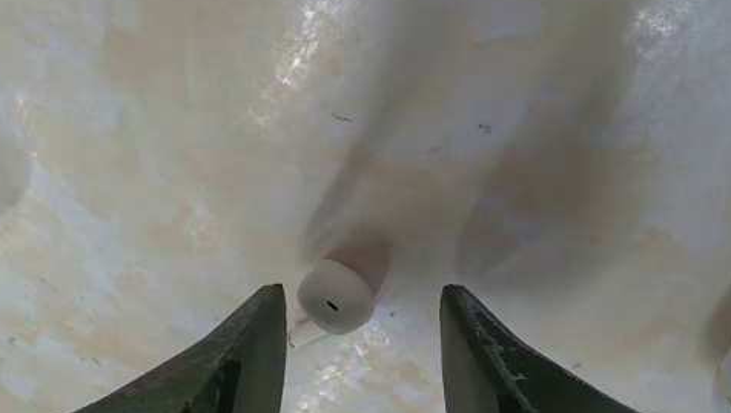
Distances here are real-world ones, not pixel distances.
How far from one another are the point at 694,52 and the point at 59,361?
0.191m

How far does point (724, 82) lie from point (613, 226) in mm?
36

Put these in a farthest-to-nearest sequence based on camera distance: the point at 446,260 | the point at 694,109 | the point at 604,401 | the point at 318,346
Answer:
the point at 318,346, the point at 446,260, the point at 694,109, the point at 604,401

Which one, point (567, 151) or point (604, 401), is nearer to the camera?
point (604, 401)

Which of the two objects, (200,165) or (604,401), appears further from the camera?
(200,165)

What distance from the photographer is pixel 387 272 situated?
156 millimetres

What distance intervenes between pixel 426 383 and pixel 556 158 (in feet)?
0.241

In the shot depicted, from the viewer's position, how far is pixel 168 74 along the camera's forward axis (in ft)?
0.462

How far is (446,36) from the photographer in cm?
12.3

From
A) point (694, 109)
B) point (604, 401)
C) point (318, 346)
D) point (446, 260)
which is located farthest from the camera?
point (318, 346)

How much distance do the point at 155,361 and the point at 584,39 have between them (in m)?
0.147

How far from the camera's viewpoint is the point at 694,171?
12.6 centimetres

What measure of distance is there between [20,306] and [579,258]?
0.157 meters

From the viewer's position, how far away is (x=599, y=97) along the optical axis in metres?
0.122

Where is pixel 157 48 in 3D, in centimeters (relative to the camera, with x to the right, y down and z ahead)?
(-4.3, -3.3, 13.8)

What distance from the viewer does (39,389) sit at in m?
0.215

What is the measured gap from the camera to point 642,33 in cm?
11.4

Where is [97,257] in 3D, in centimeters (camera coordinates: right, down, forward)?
(-7.0, 1.3, 17.6)

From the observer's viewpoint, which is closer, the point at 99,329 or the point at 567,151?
the point at 567,151

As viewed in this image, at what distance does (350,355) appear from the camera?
0.571 ft

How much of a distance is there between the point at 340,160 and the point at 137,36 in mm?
49

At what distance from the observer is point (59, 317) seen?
0.193 meters

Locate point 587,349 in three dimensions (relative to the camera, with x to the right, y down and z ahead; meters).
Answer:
(0.052, 0.034, 0.155)
